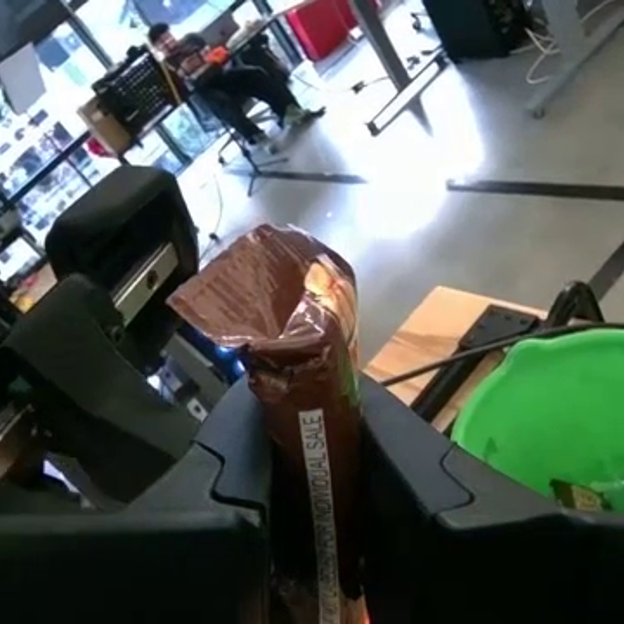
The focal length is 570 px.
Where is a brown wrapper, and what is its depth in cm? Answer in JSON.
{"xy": [267, 300], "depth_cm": 7.2}
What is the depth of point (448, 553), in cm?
5.6
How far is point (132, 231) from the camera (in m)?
0.176
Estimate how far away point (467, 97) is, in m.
3.140
